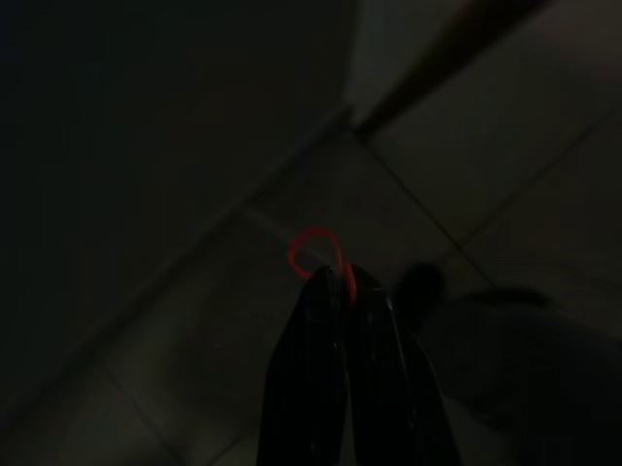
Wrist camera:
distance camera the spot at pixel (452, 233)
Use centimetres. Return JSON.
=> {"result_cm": 62.1}
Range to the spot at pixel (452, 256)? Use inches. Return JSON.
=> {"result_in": 24.4}
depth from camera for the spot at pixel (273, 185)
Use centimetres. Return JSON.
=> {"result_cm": 60.3}
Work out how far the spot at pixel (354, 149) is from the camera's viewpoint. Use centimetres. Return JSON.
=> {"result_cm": 63.5}
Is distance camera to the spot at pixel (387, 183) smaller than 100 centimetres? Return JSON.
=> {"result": true}
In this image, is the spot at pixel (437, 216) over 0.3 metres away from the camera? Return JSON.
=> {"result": true}
